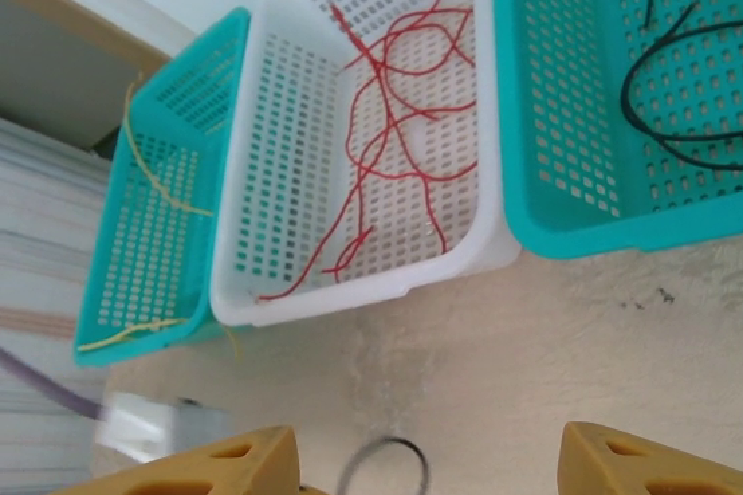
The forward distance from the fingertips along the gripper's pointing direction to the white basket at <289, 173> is 401 millimetres.
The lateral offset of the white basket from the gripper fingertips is 131 millimetres left.
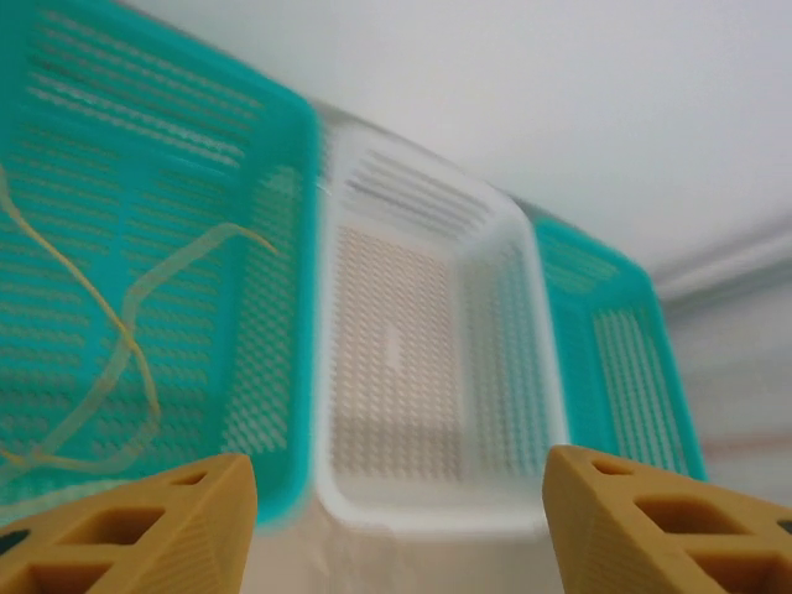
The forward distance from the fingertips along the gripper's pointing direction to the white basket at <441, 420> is 331 millimetres.
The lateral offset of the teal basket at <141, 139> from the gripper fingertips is 226 millimetres left.
